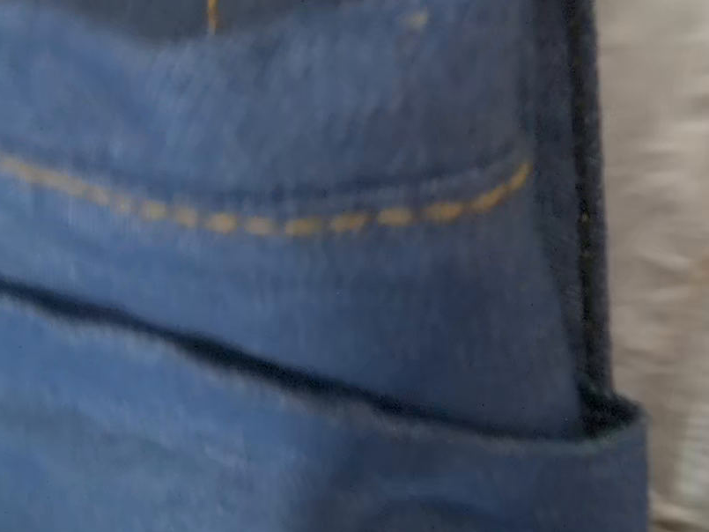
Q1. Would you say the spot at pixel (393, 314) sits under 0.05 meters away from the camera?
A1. Nope.

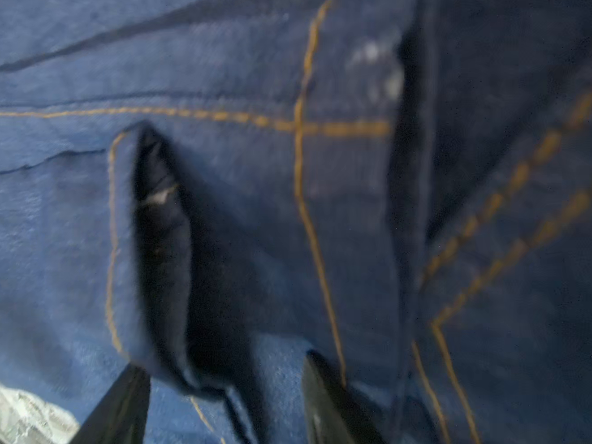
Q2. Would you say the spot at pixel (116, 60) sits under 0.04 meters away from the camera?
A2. Nope.

